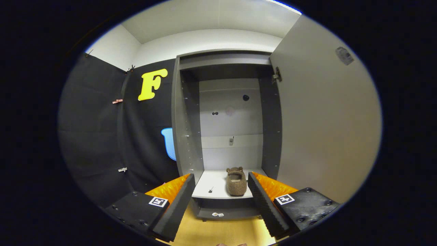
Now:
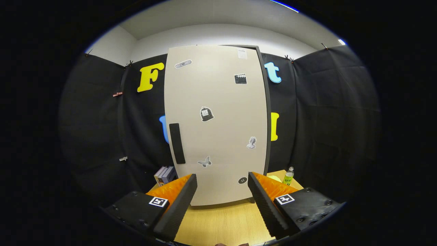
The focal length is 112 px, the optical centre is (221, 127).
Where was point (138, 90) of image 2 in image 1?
[139, 98]
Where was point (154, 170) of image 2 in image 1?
[156, 183]
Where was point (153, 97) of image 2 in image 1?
[154, 106]
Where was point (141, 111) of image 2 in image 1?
[142, 121]
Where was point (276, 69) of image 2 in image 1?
hidden
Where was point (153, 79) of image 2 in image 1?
[155, 87]
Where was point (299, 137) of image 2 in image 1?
hidden
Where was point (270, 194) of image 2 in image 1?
on the gripper
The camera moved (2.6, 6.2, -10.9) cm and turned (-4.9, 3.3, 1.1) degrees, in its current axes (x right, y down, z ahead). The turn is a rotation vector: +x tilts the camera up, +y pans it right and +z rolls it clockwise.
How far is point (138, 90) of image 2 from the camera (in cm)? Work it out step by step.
In image 1: (139, 98)
Lens distortion: too large to triangulate
Depth by eye ≈ 81.8 cm
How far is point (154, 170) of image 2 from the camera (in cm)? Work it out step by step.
In image 1: (156, 183)
Lens distortion: too large to triangulate
Depth by eye ≈ 92.5 cm
